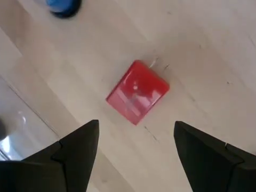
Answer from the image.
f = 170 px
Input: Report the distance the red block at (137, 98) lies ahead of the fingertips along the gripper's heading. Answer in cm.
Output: 7.3 cm.
